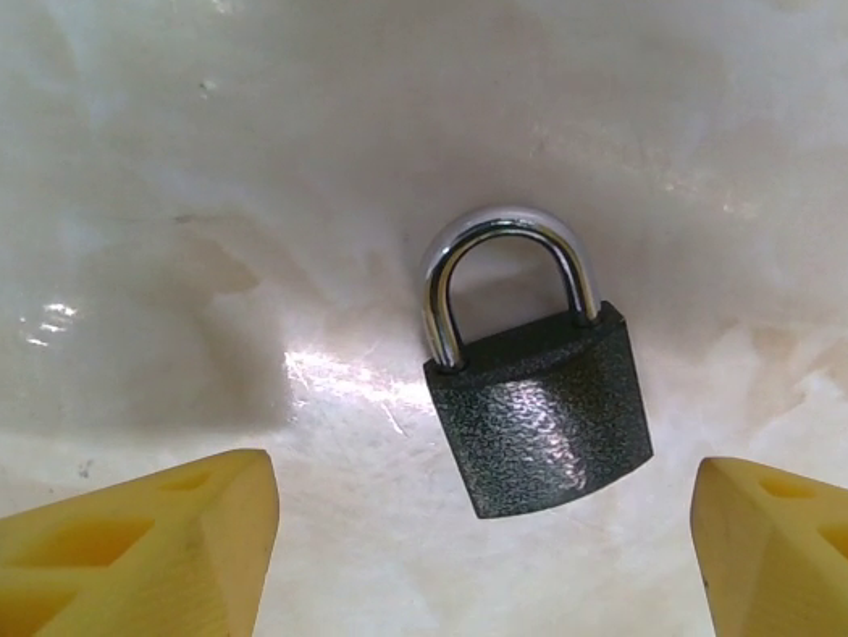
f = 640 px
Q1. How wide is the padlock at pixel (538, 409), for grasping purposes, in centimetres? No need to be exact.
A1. About 3 centimetres.

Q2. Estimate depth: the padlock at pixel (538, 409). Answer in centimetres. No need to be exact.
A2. About 10 centimetres.

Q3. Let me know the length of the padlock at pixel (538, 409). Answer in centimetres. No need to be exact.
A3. About 5 centimetres.

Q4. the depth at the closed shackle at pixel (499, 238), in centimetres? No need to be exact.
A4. About 10 centimetres.

